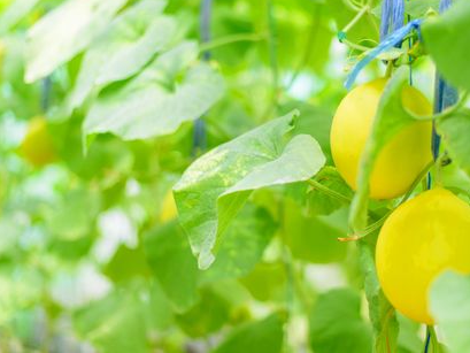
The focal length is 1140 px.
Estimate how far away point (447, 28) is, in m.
1.054
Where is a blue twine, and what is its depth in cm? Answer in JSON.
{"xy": [383, 47], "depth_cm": 121.6}
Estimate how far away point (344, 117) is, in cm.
124.0
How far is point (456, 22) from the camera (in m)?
1.051
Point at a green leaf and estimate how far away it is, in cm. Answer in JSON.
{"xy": [377, 140], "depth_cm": 110.7}
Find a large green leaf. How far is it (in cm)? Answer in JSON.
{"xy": [240, 178], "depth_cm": 129.7}
